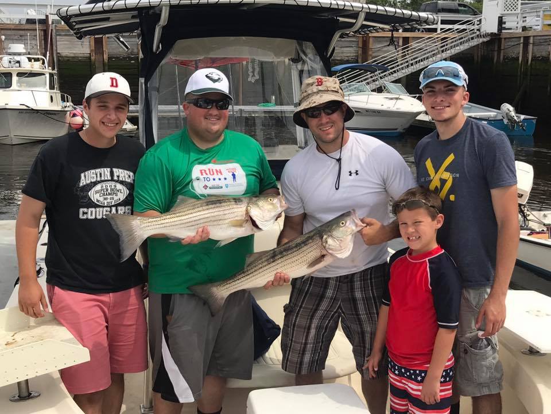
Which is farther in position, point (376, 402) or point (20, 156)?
point (20, 156)

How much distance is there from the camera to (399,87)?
2391 centimetres

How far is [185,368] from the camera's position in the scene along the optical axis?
2924mm

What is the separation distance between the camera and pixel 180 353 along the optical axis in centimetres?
291

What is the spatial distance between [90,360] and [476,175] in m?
2.10

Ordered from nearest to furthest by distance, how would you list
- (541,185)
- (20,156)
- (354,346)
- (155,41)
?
(354,346) < (155,41) < (541,185) < (20,156)

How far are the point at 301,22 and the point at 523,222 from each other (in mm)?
5622

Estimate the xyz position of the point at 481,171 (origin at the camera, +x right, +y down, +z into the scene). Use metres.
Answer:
(0.95, -0.17, 2.63)

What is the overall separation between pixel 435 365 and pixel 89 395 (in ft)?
5.79

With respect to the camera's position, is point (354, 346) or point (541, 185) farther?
point (541, 185)

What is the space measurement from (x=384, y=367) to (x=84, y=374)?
1562mm

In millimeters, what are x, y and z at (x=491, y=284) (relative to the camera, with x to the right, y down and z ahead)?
(1018, 366, 2693)

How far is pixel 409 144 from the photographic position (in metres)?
21.5

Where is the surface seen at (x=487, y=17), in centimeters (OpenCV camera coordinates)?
(1049, -938, 2836)

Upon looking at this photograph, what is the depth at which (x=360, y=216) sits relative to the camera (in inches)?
117

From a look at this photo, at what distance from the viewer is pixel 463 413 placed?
371 centimetres

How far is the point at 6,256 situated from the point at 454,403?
516cm

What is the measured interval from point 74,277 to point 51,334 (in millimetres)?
312

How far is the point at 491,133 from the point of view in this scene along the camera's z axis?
2631 millimetres

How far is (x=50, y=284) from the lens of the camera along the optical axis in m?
2.96

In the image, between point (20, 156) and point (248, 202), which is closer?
point (248, 202)

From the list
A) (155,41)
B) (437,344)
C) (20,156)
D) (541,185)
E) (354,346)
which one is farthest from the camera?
(20,156)

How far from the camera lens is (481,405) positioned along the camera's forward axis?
9.23ft
